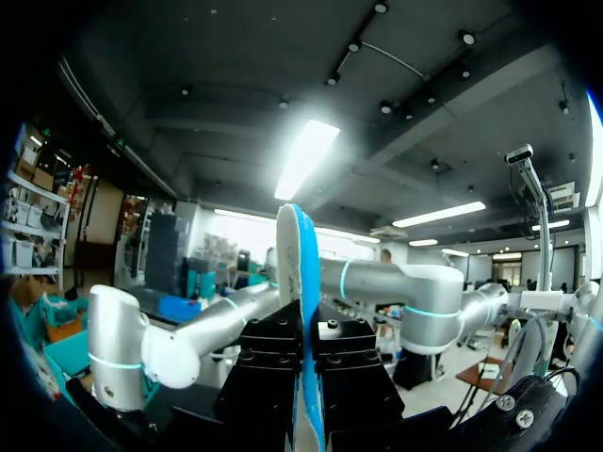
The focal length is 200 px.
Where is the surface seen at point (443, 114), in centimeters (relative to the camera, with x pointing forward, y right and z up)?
(121.9, 119.6, 103.0)

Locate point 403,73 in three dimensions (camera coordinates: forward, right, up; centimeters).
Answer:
(125.6, 90.0, 147.2)

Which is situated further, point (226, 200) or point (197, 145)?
point (226, 200)

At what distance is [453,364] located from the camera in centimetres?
175.5

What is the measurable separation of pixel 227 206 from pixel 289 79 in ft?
11.702

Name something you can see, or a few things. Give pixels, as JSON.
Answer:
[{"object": "blue insole", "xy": [299, 274]}]

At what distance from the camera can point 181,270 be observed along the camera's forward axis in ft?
5.421

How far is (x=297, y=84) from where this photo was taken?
170.6 centimetres

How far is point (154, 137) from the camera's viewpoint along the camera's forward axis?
8.481 ft

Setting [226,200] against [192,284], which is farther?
[226,200]

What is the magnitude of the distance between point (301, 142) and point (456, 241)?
5.457m

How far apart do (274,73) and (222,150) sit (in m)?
1.866

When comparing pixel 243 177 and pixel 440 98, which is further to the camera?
pixel 243 177

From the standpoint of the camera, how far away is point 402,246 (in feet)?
17.030

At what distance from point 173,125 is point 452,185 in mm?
4669

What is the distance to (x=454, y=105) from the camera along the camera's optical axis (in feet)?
3.479

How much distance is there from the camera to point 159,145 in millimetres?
2788

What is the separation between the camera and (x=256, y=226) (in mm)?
4874
